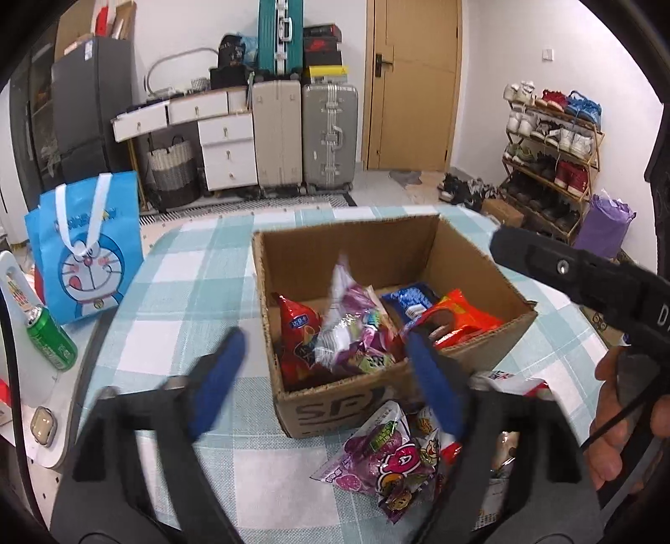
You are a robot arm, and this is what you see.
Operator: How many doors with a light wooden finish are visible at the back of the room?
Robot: One door
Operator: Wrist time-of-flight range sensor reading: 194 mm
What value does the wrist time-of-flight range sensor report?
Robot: 194 mm
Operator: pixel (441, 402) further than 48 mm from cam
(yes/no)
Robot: Yes
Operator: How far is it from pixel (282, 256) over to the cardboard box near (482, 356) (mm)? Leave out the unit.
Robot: 197
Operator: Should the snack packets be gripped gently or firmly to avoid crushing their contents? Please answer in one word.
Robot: Gently
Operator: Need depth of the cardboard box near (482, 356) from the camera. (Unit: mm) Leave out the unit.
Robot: 153
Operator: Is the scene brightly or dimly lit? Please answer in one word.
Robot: Brightly
